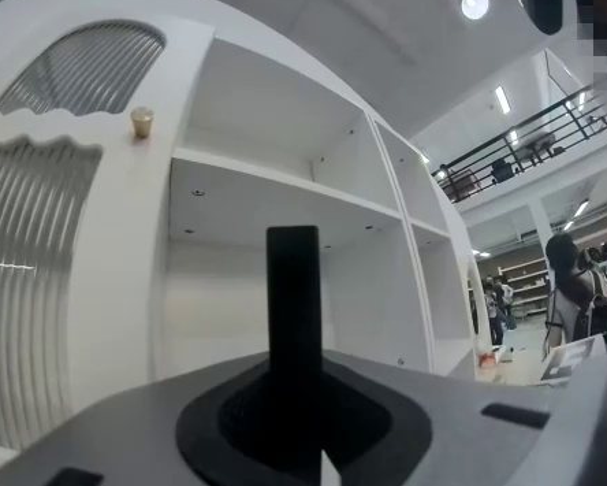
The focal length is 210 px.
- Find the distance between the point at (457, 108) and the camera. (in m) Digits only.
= 3.37
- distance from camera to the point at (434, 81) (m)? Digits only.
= 2.95
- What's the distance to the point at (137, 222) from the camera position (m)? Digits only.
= 0.13
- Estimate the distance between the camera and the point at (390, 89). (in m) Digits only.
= 3.33
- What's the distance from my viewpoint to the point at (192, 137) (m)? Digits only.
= 0.43
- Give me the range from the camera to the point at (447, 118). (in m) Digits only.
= 3.58
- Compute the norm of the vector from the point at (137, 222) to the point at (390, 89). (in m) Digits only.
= 4.72
